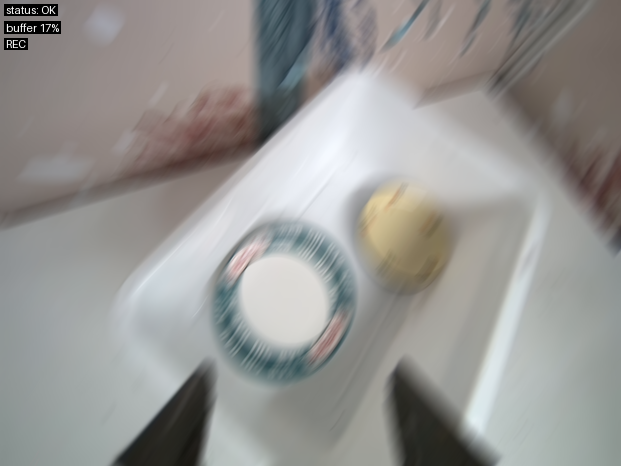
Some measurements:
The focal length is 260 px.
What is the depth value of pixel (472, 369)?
10.5 inches

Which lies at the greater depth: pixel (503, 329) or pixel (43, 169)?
Pixel (43, 169)

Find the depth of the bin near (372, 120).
16.2 inches

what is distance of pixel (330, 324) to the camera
14.2 inches

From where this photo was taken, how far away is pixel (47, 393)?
11.4 inches

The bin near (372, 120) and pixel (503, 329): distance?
12.0 inches

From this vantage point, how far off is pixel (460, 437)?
2.6 inches

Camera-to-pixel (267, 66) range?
14.0 inches

